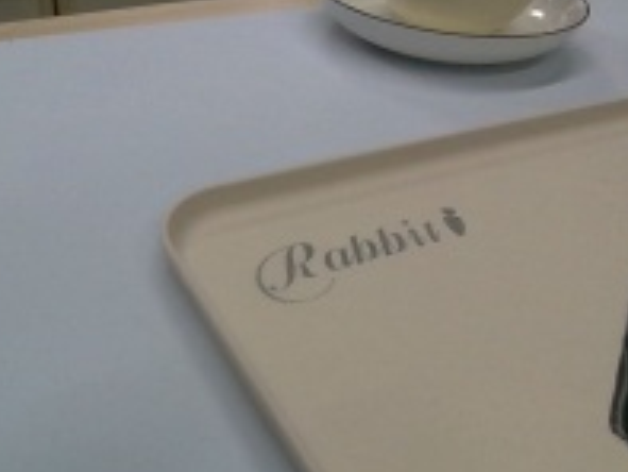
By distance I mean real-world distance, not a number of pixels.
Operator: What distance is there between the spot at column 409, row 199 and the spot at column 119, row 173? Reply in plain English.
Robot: It comes to 13.5 cm.
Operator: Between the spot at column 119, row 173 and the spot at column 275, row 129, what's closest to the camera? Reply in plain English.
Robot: It looks like the spot at column 119, row 173 is nearer.
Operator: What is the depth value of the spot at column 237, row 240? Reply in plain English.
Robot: It's roughly 28.1 cm from the lens.
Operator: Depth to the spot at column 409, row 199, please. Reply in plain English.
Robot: Close to 32.1 cm.
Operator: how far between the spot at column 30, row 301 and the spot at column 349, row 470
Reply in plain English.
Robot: Straight line: 13.0 cm.
